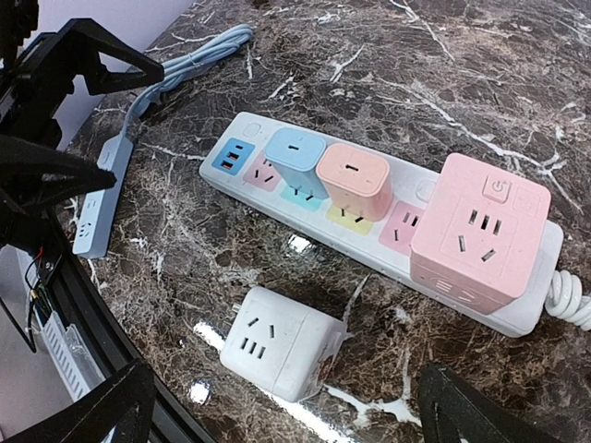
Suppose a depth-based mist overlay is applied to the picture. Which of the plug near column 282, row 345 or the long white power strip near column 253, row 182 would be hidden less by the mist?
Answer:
the plug
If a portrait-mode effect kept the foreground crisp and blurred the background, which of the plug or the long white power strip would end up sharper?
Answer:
the plug
